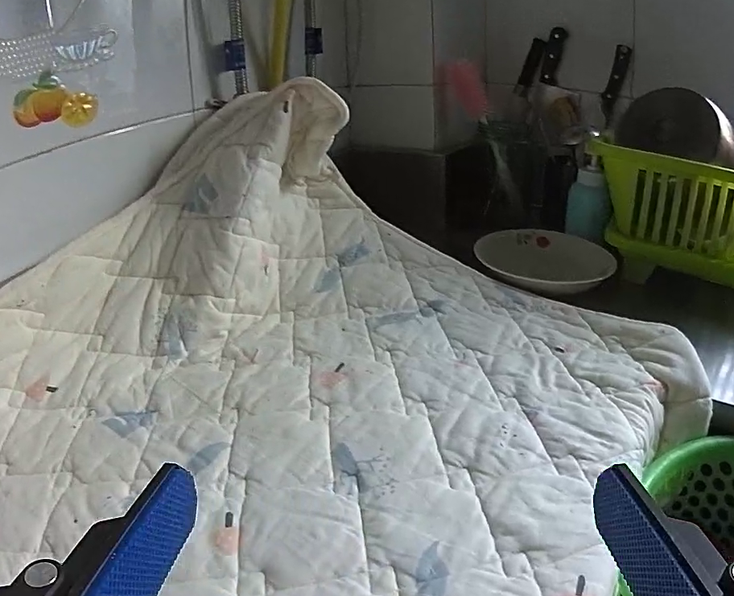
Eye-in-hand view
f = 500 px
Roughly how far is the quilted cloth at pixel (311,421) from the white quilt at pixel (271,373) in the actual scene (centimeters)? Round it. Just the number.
8
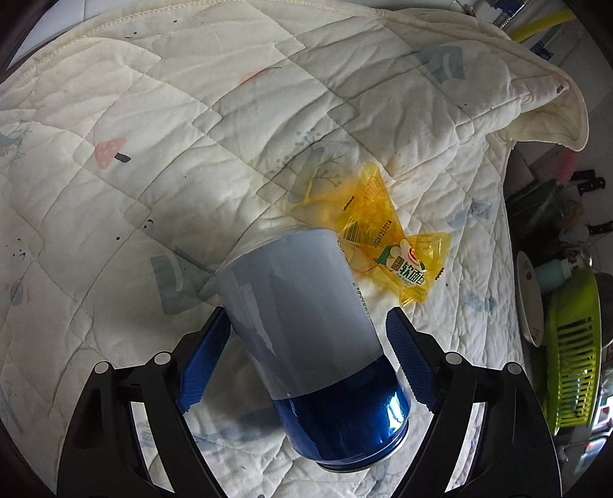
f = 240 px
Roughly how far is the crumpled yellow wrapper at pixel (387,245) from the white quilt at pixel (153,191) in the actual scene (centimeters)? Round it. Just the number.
16
